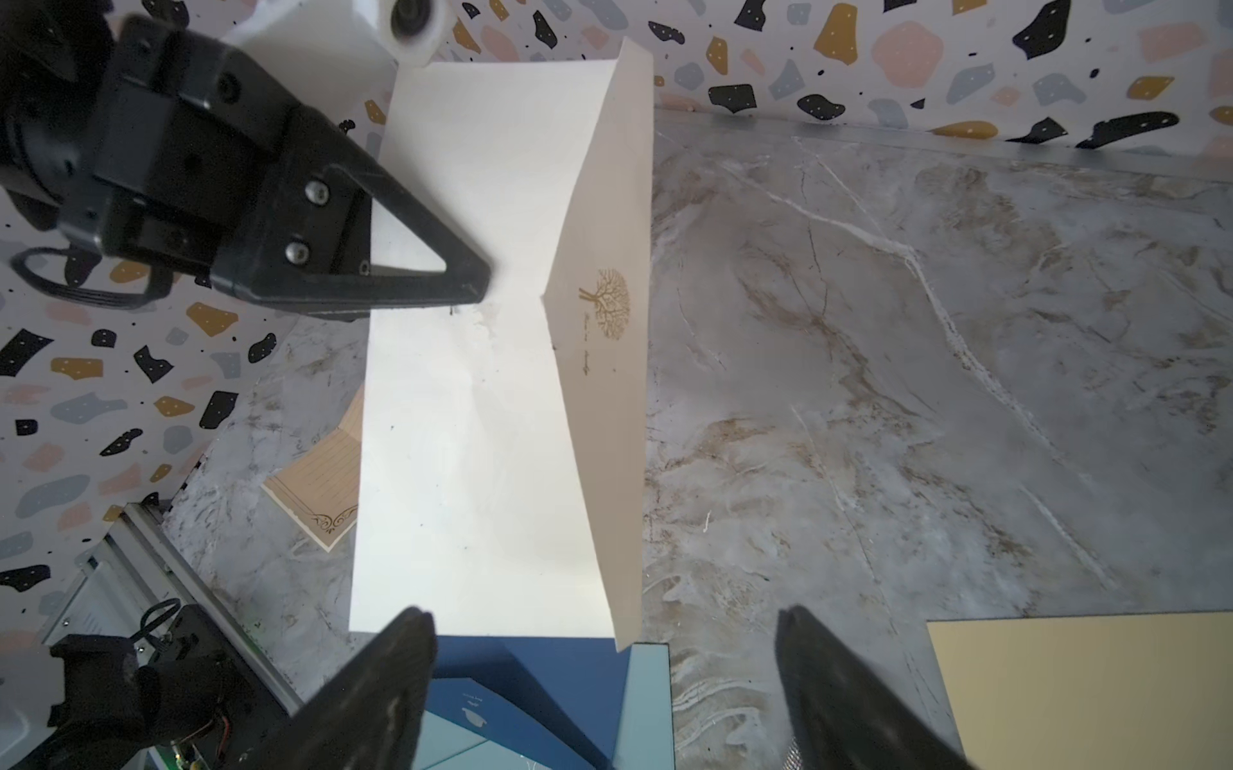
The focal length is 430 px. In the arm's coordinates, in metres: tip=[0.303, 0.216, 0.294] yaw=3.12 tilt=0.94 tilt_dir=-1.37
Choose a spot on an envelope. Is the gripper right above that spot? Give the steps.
Envelope: pixel (498, 533)
Spot straight below the gripper: (714, 610)
Offset right in the picture ≈ -0.059 m
Offset up in the picture ≈ 0.027 m
Picture right, in the arm's axes = (cos(yaw), sin(yaw)) = (cos(3.12), sin(3.12)) = (-1.000, 0.022)
Picture up, in the arm's axes = (-sin(yaw), cos(yaw)) = (-0.022, -1.000)
Move = offset right * picture right + offset up * picture up = -0.059 * (-1.000, 0.022) + 0.027 * (-0.022, -1.000) = (0.058, -0.028) m
Target = tip + move = (0.303, 0.216) + (0.058, -0.028) = (0.361, 0.188) m
Distance to move = sqrt(0.058^2 + (-0.028)^2) = 0.064 m
Lined up (within 0.02 m)? 0.064 >= 0.02, so no
